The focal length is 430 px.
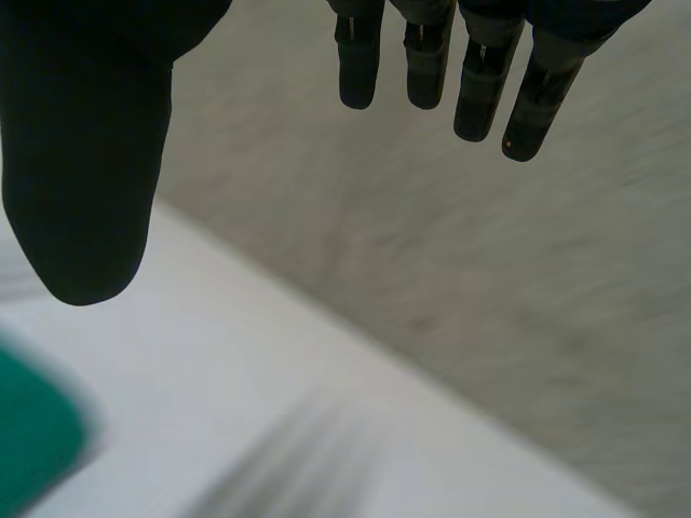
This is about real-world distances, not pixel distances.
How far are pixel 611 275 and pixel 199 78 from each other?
0.712 m

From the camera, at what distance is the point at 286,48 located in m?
0.675

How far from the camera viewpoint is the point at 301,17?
66.2cm

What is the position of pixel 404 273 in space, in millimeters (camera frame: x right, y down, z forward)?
(94, 27, 644)

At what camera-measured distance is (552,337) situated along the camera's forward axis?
0.579 m

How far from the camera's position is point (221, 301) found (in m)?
0.561

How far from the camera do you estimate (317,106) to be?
2.186ft

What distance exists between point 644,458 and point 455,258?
1.168 feet

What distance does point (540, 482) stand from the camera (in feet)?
1.726

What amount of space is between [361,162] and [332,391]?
34.1 centimetres

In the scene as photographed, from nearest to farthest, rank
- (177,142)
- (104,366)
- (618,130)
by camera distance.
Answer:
(104,366) → (618,130) → (177,142)

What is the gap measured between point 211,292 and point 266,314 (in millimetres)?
79

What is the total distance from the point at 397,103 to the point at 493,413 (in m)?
0.475

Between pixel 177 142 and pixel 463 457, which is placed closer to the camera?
pixel 463 457

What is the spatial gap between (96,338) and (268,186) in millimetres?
380

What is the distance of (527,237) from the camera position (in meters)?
0.578

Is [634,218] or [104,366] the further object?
[634,218]

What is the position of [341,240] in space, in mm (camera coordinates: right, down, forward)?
(0, -24, 673)

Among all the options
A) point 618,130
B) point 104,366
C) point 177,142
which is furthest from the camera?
point 177,142

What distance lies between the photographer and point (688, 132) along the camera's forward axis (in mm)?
502

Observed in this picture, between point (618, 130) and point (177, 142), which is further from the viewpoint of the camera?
point (177, 142)

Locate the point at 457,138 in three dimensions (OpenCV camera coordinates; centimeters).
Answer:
(16.3, -16.5, 59.9)

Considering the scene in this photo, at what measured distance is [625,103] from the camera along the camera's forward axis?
52.3cm
